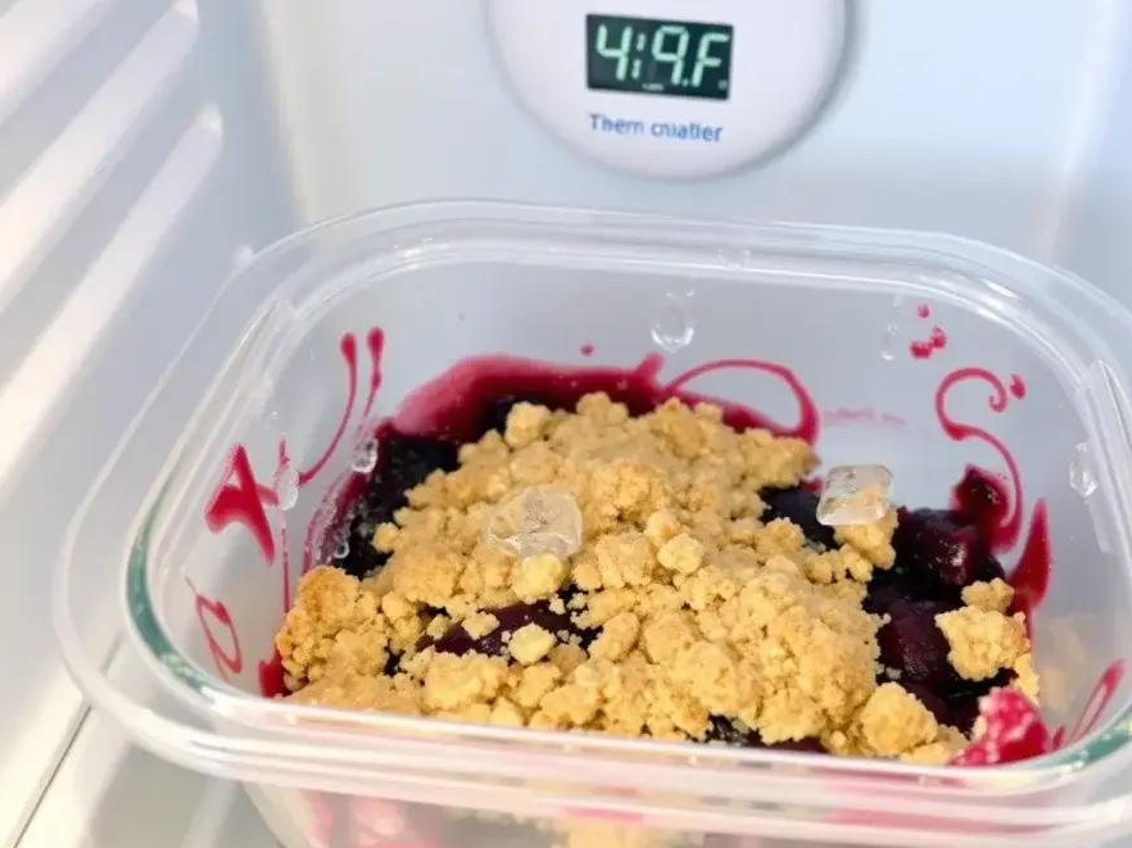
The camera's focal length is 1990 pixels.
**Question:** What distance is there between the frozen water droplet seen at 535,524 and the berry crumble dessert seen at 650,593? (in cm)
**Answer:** 2.8 cm.

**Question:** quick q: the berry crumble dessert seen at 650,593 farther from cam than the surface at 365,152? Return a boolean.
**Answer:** False

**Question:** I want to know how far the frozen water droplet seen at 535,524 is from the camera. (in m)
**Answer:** 0.377 m.

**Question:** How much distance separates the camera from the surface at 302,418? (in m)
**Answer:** 0.395 m.

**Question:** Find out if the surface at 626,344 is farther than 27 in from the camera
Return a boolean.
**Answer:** False

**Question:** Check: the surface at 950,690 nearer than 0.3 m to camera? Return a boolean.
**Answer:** False

